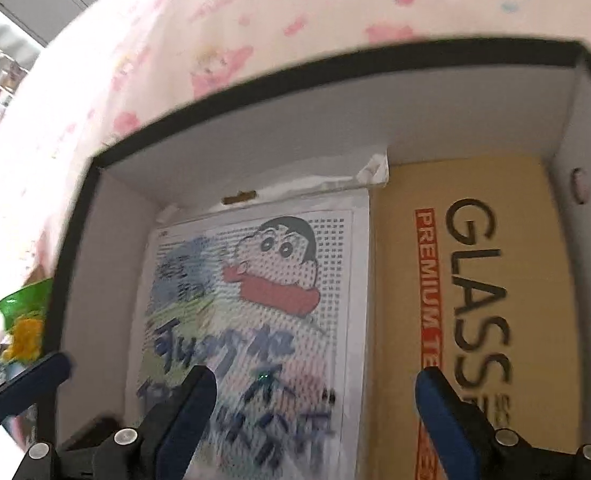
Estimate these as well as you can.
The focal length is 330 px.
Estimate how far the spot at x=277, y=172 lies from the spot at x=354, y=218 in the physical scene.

approximately 0.060 m

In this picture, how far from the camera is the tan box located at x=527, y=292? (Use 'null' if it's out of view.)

approximately 0.124 m

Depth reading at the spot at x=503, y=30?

approximately 0.188 m

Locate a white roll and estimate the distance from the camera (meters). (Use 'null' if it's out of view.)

null

